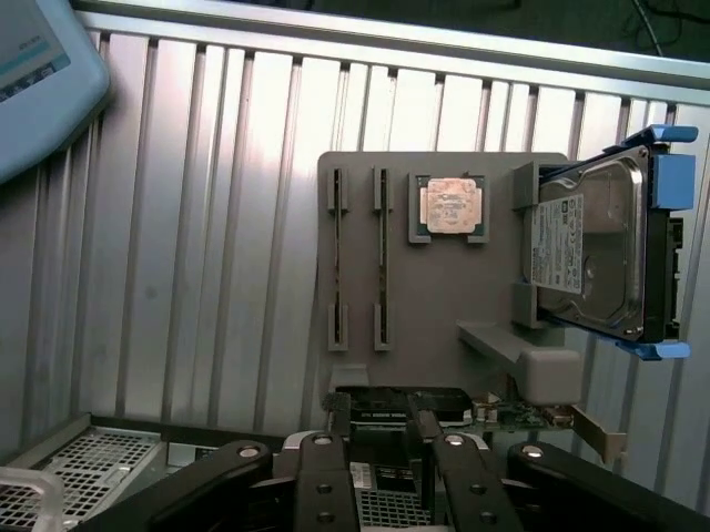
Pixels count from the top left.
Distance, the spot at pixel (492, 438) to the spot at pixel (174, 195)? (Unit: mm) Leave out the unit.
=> 341
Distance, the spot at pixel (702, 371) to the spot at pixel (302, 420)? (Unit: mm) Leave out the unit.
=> 354
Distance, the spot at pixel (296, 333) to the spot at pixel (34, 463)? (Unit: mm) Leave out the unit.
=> 203
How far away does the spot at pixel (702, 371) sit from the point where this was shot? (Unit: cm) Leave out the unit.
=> 38.1
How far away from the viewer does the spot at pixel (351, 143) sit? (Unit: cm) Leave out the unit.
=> 36.4
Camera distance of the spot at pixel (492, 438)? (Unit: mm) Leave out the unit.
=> 377
